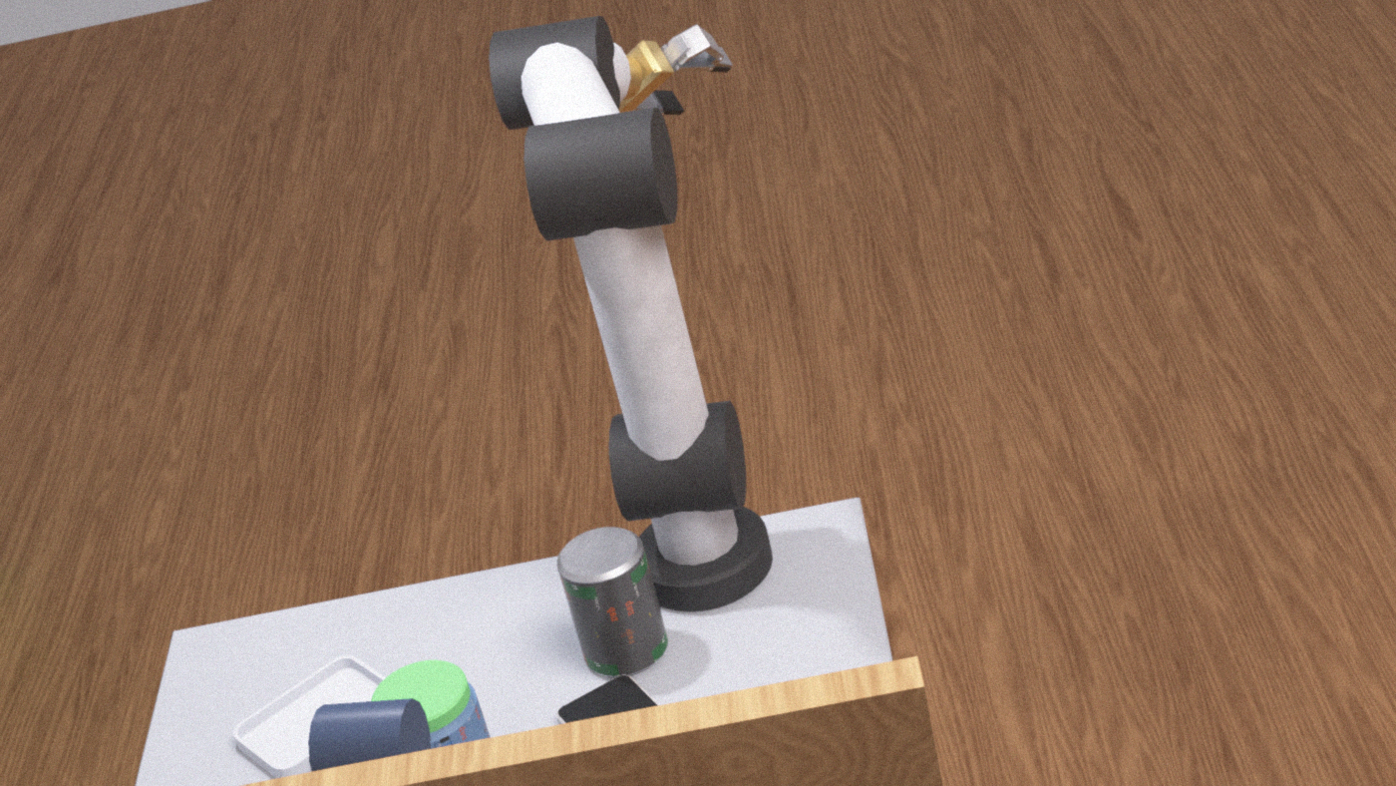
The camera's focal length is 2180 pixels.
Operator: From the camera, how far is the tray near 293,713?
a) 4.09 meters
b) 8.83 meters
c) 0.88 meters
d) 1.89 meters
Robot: d
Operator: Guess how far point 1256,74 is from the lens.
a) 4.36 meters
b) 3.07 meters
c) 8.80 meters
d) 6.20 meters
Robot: a
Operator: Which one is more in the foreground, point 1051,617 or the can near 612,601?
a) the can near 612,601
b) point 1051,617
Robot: a
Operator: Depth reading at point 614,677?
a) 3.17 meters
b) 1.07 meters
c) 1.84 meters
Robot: c
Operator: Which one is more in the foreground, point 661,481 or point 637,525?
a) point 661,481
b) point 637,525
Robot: a
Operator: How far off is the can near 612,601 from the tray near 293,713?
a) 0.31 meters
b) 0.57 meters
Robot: a
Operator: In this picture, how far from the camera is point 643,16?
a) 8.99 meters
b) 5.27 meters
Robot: b
